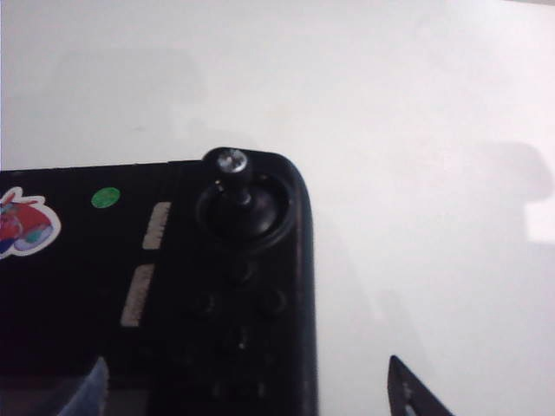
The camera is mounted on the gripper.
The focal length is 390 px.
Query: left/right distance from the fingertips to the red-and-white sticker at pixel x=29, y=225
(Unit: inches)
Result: 3.0 in to the left
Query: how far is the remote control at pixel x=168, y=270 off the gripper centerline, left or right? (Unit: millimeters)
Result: 25 mm to the left
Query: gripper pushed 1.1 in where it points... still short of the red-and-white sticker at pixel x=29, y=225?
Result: yes
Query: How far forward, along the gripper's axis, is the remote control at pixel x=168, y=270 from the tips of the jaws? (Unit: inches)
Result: 1.0 in
